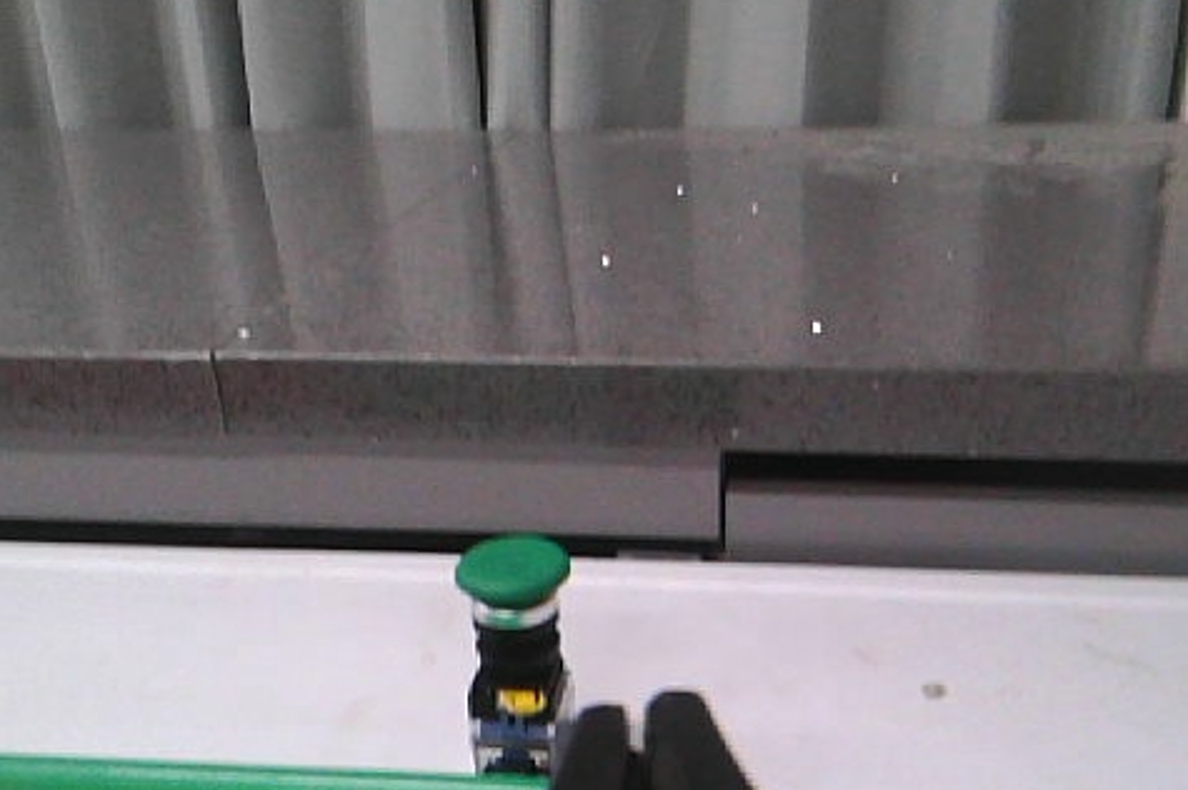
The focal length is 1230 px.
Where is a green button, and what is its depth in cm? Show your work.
Location: (513, 571)
Endpoints: (456, 572), (568, 572)
Size in the image = 568 − 456 = 112 px
Actual size ≈ 3.7 cm
Distance from the camera = focal length × actual size ÷ size in the image = 1230 × 3.7 ÷ 112 = 40.6 cm
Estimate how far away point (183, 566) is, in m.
0.570
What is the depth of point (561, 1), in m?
0.978
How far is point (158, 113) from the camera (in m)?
1.121
